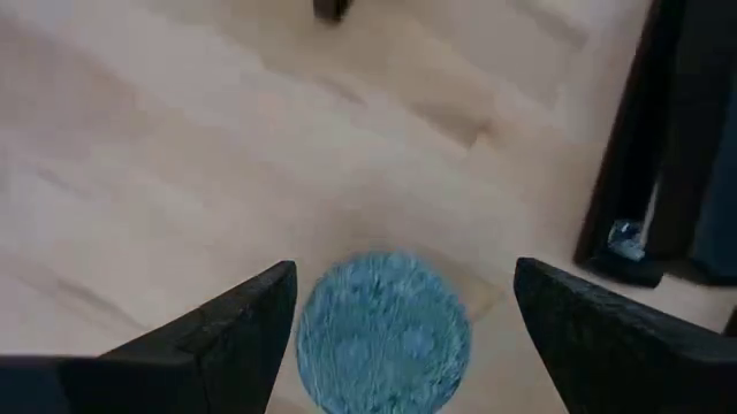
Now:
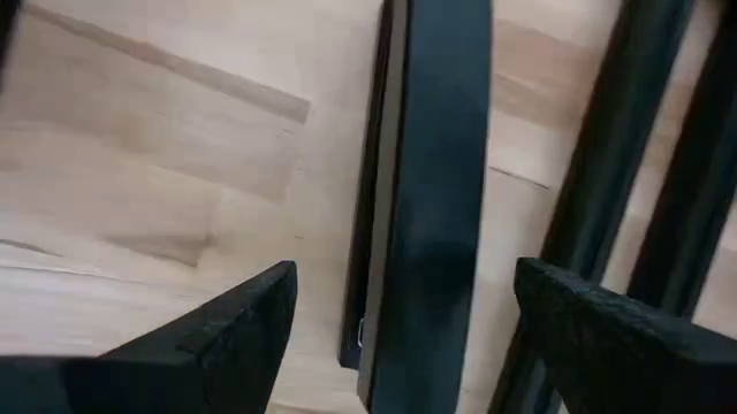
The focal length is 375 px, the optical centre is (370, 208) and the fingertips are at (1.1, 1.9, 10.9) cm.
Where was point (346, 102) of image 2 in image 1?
[622, 26]
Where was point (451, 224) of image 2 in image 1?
out of view
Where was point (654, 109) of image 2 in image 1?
out of view
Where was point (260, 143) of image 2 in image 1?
[541, 54]
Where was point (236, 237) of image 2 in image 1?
[507, 129]
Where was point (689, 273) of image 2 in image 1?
out of view
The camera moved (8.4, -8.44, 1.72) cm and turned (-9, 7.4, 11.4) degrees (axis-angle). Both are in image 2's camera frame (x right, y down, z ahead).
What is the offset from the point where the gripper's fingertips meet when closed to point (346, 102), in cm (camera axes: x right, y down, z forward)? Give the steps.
In image 1: (622, 26)
Lens distortion: small
Without the rotation = (622, 26) rotated by (9, -7.4, -11.4) degrees = (532, -81)
Shift in x = 532 - 346 = 186 px
Pixels from centre = 532 - 370 = 162 px
Depth = (focal length * move right - pixels from centre * move ahead) / shift = (375 * 8.4 - 162 * 1.72) / 186 = (3150 - 278.64) / 186 = 2871.36 / 186 = 15.4 cm
Right of the camera = (x - centre x) * depth / focal length = (346 - 370) * 15.4 / 375 = -1.0 cm
Down from the camera = (y - centre y) * depth / focal length = (102 - 208) * 15.4 / 375 = -4.4 cm
From the fingertips = (right, down, depth) - fingertips = (-1.0, -4.4, 15.4) - (1.1, 1.9, 10.9) = (-2.1, -6.3, 4.5) cm
Between the fingers? no
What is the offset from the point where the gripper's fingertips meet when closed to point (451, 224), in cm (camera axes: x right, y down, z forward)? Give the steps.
In image 1: out of view, so can't triangulate
Estimated depth: about 10.9 cm
Right of the camera = (x - centre x) * depth / focal length = (451 - 370) * 10.9 / 375 = 2.4 cm
Down from the camera = (y - centre y) * depth / focal length = (224 - 208) * 10.9 / 375 = 0.5 cm
From the fingertips = (right, down, depth) - fingertips = (2.4, 0.5, 10.9) - (1.1, 1.9, 10.9) = (1.3, -1.4, 0.0) cm
Between the fingers? maybe
